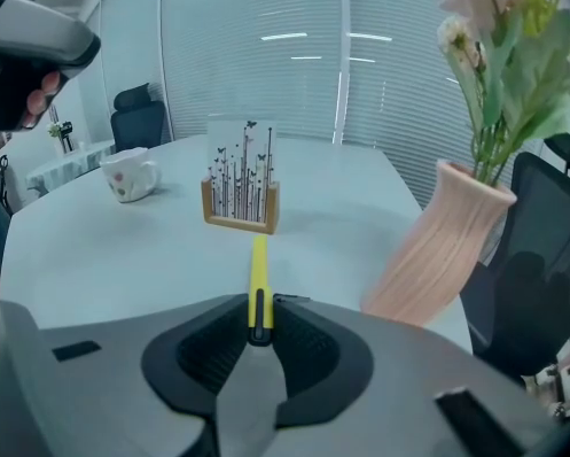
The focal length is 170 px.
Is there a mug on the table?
Yes, there is.
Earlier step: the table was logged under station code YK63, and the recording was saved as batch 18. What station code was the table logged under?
The table was logged under station code YK63.
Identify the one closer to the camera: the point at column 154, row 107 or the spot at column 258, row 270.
The spot at column 258, row 270.
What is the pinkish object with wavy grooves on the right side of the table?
It is a vase holding flowers and green leaves.
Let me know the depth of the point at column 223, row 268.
176 millimetres.
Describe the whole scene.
A gripper holds a slim yellow and black object over a pale table in an office-like room. On the table are a white mug, a clear decorated panel in a wooden stand, and a pinkish vase of flowers. Dark chairs stand around the table, with window blinds behind, and part of a hand holding a device shows at the upper left.
